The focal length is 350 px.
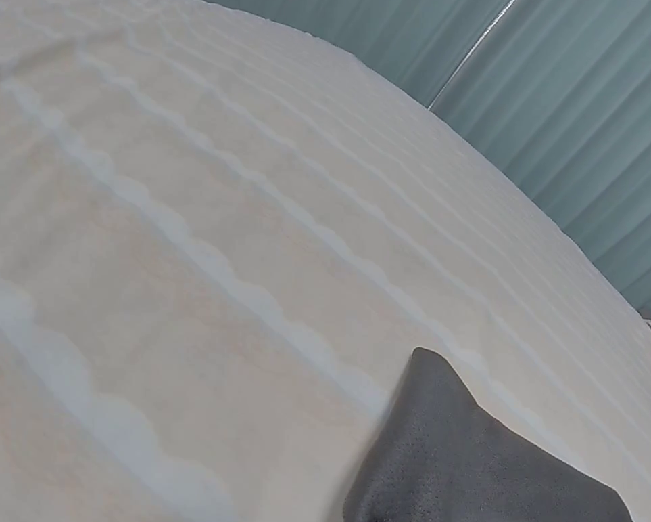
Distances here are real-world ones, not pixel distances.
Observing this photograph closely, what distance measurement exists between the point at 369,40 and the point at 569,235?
1214mm

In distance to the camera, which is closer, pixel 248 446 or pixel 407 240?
pixel 248 446

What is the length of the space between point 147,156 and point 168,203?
4.3cm

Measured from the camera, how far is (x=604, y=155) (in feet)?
3.886

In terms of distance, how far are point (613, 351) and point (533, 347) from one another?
12.49 inches

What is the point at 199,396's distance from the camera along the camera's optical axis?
0.341 ft

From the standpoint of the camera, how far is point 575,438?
0.194 meters

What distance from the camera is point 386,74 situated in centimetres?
151.7

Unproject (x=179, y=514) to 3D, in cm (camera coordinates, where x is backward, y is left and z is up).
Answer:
(-7.4, 4.1, -6.5)

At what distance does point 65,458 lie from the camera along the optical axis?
2.81 inches

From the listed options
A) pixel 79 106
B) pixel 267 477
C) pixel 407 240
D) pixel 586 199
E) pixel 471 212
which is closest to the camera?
pixel 267 477

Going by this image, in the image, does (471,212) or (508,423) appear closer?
(508,423)

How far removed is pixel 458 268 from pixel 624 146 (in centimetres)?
145.7

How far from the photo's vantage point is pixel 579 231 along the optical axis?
4.326 ft

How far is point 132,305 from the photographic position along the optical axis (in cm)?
11.7

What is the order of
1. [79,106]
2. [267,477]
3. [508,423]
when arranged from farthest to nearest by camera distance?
[79,106], [508,423], [267,477]

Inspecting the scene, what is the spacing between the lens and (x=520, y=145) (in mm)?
1349

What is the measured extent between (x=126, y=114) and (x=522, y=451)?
1.003ft

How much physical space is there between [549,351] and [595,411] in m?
0.074

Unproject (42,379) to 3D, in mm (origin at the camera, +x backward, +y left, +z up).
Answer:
(-83, 84, -29)

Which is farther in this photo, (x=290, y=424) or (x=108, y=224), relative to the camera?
(x=108, y=224)

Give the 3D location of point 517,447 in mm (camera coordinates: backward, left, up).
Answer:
(-145, -99, -91)

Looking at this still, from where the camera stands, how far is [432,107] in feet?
4.818
